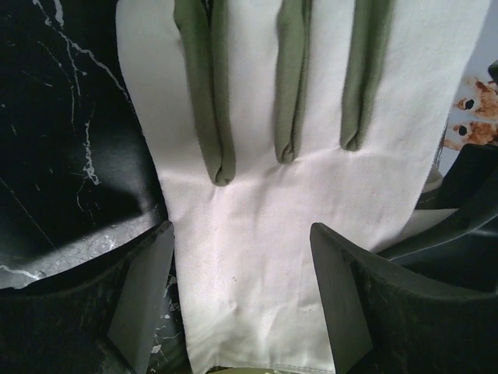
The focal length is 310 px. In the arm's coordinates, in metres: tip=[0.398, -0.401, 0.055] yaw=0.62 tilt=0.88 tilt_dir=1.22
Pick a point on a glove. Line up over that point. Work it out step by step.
Glove: pixel (289, 114)
Going straight down, the gripper lands at: (210, 211)
Error right in the picture ~ 0.032 m
Error up in the picture ~ 0.051 m
Picture right, in the arm's axes = (cos(yaw), sin(yaw)) = (cos(0.62), sin(0.62)) = (0.814, 0.581)
Picture up, in the arm's axes = (-sin(yaw), cos(yaw)) = (-0.581, 0.814)
Move = error right * picture right + error up * picture up = 0.032 * (0.814, 0.581) + 0.051 * (-0.581, 0.814) = (-0.004, 0.060) m
Target = tip + move = (0.398, -0.401) + (-0.004, 0.060) = (0.394, -0.341) m
Length of the move = sqrt((-0.004)**2 + 0.060**2) = 0.060 m
Lined up before moving (within 0.02 m)? 0.060 >= 0.02, so no
